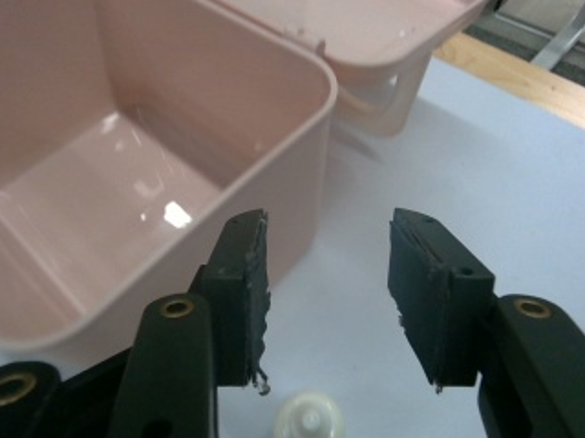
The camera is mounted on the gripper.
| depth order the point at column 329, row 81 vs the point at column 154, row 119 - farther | point at column 154, row 119 |
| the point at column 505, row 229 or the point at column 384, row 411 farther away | point at column 505, row 229 |
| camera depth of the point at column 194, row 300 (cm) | 7.2 |
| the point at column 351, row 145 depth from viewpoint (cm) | 31.4 |
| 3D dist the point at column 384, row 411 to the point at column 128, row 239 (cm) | 19.5 |
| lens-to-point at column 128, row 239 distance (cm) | 27.3 |
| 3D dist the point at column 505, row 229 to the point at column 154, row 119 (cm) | 28.2 |
